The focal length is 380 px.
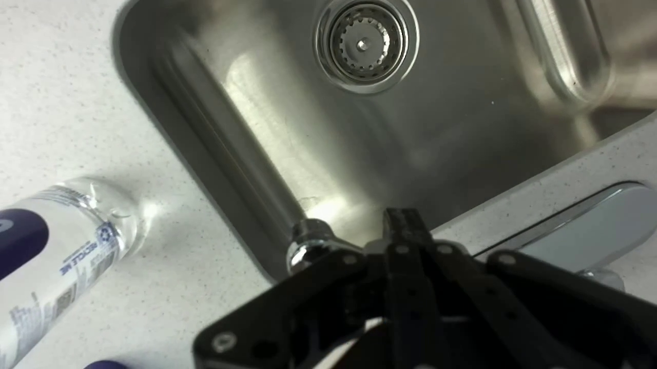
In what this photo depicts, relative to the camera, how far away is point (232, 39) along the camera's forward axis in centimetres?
40.0

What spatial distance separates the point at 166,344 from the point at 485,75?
0.432 meters

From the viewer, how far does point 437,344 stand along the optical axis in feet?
0.252

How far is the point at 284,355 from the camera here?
0.087 meters

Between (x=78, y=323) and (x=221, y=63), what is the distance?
27.9 cm

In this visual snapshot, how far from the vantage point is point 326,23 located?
0.414 m

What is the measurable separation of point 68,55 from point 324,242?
0.235 meters

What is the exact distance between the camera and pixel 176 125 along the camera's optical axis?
1.099ft

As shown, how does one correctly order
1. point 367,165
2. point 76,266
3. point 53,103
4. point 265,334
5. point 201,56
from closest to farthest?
point 265,334 < point 76,266 < point 53,103 < point 201,56 < point 367,165

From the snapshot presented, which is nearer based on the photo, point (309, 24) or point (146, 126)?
point (146, 126)

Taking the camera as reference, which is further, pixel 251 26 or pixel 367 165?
pixel 367 165

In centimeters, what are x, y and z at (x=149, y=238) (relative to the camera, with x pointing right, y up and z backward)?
(-14.7, -4.3, -30.6)

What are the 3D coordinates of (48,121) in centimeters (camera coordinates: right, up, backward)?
(-20.5, 4.7, -27.5)

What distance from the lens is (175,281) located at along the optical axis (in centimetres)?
31.9

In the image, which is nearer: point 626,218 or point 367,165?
point 626,218

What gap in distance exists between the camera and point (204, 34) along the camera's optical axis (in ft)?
1.276

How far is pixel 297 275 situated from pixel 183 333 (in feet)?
0.896

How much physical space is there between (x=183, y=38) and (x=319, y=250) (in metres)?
0.314

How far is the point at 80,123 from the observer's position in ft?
0.906

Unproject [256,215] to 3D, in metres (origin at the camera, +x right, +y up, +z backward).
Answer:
(-0.082, -0.034, -0.421)

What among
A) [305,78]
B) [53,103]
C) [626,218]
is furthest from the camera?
[305,78]

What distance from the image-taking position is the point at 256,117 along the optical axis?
421 millimetres

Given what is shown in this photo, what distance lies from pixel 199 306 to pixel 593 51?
1.515 ft
